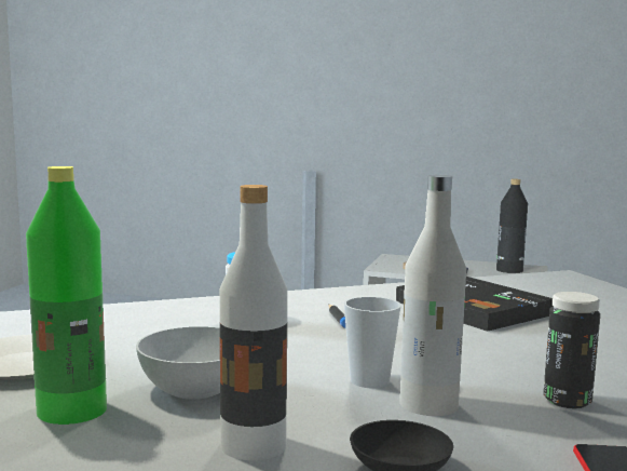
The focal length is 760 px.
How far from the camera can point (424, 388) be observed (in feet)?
3.169

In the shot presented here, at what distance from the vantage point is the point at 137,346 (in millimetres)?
1006

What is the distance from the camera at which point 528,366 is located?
1160mm

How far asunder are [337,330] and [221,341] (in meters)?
0.509

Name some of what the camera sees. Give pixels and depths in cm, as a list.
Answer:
- cup [371,339]: 103.8 cm
- bottle [433,311]: 94.6 cm
- bowl [401,448]: 86.3 cm

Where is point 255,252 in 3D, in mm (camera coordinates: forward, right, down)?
(815, -63, 18)

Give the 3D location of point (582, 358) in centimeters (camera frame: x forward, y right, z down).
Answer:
(98.8, 34.3, 15.7)

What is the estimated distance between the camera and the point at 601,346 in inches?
49.85

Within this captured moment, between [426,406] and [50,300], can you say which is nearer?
[50,300]

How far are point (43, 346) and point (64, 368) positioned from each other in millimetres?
37

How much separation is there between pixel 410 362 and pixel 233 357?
261 millimetres

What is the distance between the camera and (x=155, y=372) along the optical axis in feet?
3.165

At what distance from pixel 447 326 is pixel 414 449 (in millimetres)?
166

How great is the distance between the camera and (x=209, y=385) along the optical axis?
0.969m

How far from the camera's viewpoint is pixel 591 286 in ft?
5.471

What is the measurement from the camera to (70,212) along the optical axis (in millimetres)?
888

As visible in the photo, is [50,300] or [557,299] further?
[557,299]
